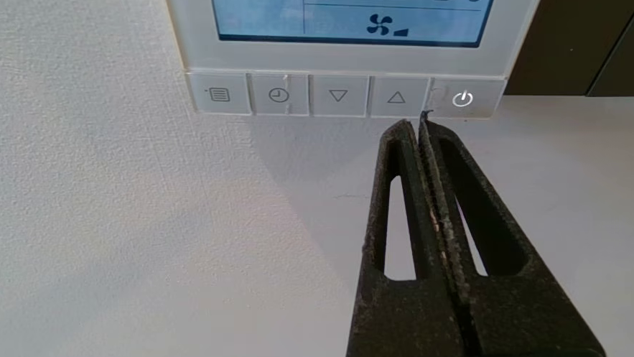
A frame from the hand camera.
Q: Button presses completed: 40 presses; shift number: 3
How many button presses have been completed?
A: 40 presses have been completed.
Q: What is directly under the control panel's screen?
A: A row of buttons.
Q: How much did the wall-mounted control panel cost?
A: Can't tell from the photo.
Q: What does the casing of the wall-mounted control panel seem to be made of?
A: It seems to be made of plastic.
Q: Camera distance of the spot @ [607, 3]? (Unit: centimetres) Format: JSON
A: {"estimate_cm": 11.7}
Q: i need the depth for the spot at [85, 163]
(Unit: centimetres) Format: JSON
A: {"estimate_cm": 18.2}
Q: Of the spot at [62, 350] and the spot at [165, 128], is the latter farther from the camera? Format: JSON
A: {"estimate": false}
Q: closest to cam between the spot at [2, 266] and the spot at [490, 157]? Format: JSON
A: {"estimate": "spot at [490, 157]"}
